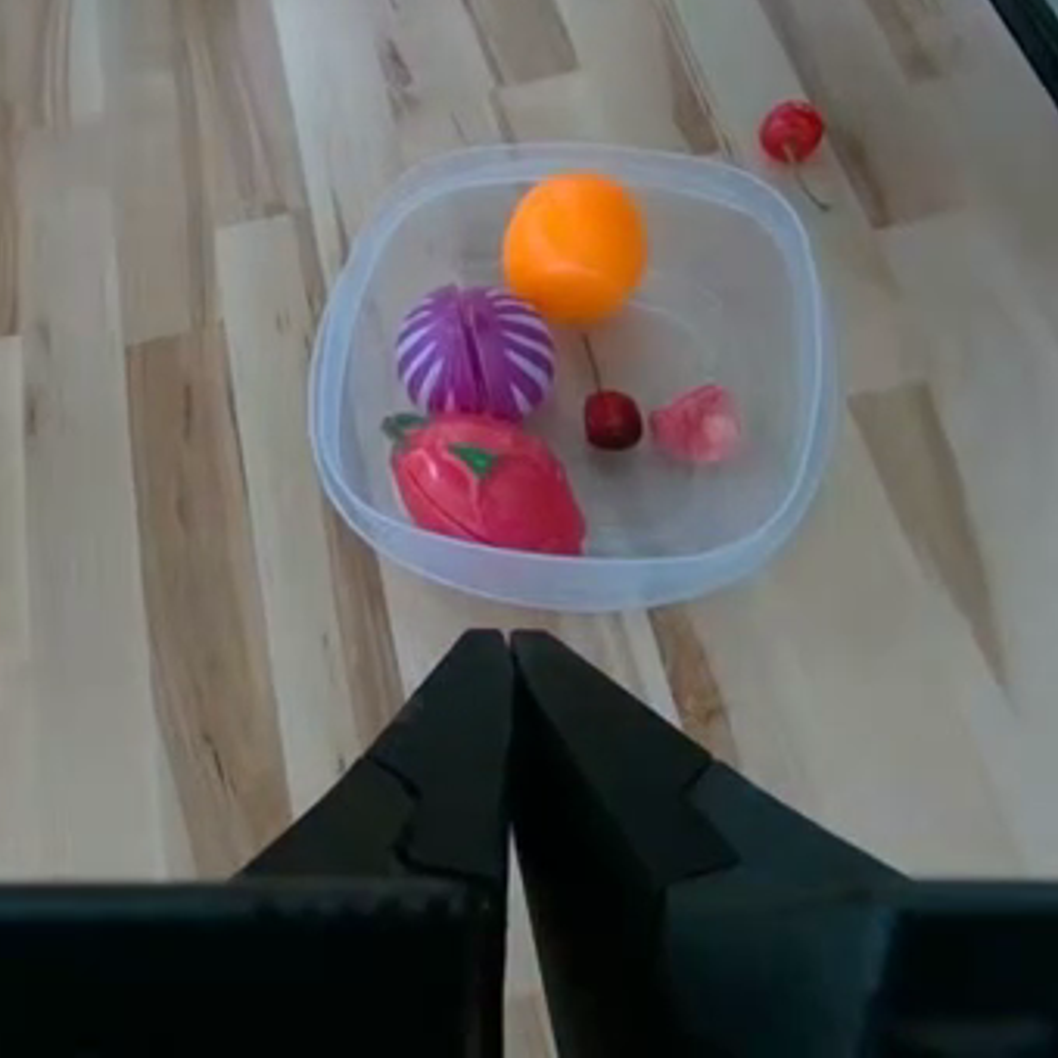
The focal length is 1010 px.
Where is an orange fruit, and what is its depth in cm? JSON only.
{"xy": [577, 244], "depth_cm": 35.9}
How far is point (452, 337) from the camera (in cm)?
35.1
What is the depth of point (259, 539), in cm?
37.4
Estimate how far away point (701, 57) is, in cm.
44.6
